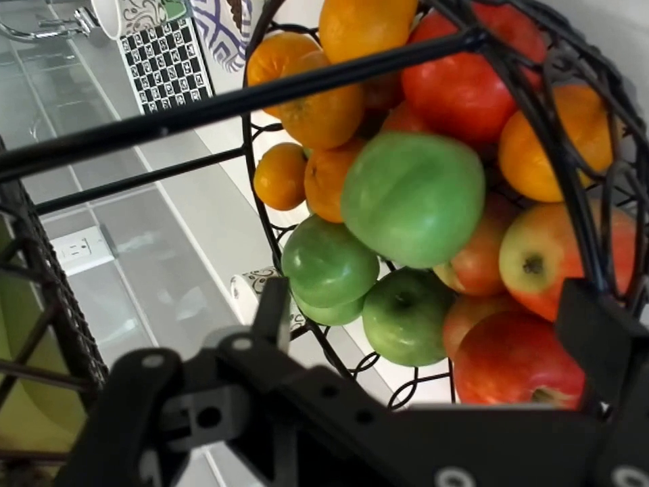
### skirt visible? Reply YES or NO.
NO

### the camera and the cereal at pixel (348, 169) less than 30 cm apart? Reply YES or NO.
cereal not found

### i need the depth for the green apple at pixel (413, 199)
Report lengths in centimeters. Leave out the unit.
23.0

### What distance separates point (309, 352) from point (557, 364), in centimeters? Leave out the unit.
35.3

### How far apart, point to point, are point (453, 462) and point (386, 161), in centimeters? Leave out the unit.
18.1

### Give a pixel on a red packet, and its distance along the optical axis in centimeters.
not found

